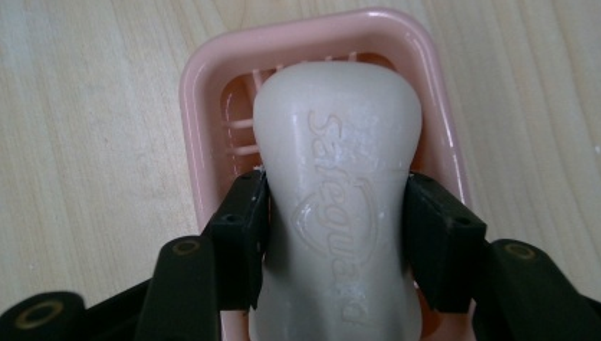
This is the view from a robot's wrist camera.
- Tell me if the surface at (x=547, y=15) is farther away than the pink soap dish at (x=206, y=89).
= yes
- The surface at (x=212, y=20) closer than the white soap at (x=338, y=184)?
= no
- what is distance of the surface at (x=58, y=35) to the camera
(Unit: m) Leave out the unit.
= 0.133
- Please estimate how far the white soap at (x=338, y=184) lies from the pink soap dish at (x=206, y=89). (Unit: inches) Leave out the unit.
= 2.2
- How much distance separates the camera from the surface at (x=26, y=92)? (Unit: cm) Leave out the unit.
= 13.2
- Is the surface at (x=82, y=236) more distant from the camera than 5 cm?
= yes
